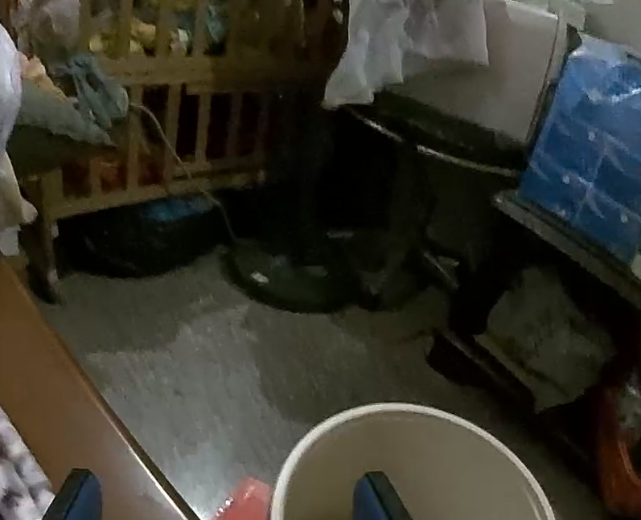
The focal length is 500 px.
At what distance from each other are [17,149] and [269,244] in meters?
0.95

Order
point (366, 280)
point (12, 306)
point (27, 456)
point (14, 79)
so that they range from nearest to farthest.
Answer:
1. point (27, 456)
2. point (12, 306)
3. point (14, 79)
4. point (366, 280)

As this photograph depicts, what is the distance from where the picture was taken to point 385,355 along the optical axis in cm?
112.4

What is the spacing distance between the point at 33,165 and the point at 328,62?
99.6 cm

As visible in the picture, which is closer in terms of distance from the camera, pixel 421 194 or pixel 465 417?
pixel 465 417

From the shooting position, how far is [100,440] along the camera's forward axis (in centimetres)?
25.6

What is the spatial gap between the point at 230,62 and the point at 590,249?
0.84 metres

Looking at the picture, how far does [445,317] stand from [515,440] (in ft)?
1.42

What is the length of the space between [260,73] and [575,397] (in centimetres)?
99.8

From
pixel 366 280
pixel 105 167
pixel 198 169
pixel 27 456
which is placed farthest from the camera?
pixel 366 280

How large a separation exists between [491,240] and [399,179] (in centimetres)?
38.3

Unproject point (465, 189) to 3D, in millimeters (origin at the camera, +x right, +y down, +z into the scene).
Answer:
(396, -202, 1311)

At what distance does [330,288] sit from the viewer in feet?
4.04

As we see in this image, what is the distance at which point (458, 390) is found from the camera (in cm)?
107.6

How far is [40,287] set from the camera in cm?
100.9

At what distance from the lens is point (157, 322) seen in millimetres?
1031

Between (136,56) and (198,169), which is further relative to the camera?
(198,169)

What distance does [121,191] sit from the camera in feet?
3.42

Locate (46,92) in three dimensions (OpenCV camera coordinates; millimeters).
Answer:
(-282, -197, 460)

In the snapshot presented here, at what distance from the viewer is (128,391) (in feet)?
2.77

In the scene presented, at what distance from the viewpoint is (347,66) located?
3.060 ft

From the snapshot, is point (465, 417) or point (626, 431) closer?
point (626, 431)

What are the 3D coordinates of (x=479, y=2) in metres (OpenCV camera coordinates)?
(0.357, -0.558, 0.923)
